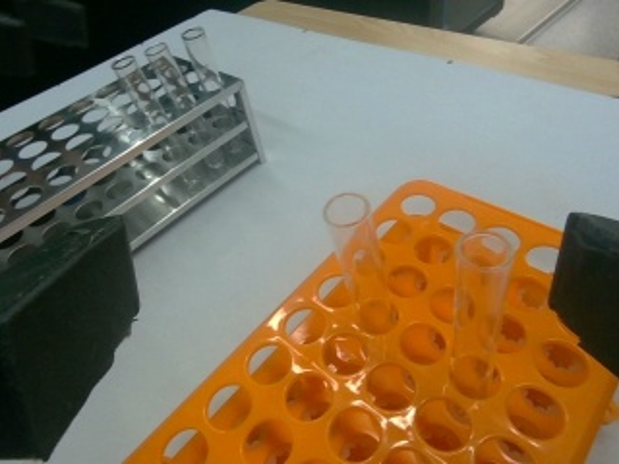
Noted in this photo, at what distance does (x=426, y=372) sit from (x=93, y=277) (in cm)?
12.8

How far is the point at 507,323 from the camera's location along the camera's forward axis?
0.172m

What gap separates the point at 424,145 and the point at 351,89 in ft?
0.375

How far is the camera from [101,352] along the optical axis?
73 millimetres

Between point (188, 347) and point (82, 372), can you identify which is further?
point (188, 347)

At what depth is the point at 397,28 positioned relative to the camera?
0.529 metres

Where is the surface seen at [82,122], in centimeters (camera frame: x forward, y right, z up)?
(29.0, -15.7, 7.6)

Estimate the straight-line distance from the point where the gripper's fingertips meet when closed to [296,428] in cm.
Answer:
7.8

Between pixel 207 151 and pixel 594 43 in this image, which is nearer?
pixel 207 151

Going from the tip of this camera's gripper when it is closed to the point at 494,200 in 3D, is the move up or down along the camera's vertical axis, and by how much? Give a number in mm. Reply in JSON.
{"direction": "up", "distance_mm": 30}

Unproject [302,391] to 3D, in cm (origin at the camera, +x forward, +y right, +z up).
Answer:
(16.8, -0.3, -6.4)

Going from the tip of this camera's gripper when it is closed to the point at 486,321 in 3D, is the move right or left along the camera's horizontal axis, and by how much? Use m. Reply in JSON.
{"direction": "right", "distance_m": 0.043}

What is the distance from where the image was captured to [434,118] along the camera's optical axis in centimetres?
35.1

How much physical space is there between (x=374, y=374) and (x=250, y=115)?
0.221 meters

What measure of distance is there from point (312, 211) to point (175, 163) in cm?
10.2

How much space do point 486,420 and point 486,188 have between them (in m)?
0.182

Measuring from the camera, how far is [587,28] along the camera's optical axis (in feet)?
5.677

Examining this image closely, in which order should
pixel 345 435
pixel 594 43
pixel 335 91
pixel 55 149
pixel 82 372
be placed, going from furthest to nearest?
1. pixel 594 43
2. pixel 335 91
3. pixel 55 149
4. pixel 345 435
5. pixel 82 372

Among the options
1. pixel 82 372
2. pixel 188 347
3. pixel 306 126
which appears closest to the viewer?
pixel 82 372

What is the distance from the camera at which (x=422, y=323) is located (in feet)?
0.572

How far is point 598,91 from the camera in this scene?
1.226ft

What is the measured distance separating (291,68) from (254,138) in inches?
6.47

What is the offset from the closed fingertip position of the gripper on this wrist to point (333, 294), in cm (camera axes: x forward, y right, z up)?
(8.1, 0.2, -2.0)

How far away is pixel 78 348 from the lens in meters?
0.067

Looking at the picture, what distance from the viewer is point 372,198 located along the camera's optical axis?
299 millimetres

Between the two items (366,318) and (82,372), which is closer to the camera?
(82,372)

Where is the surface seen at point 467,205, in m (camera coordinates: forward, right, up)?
(0.214, 0.081, 0.013)
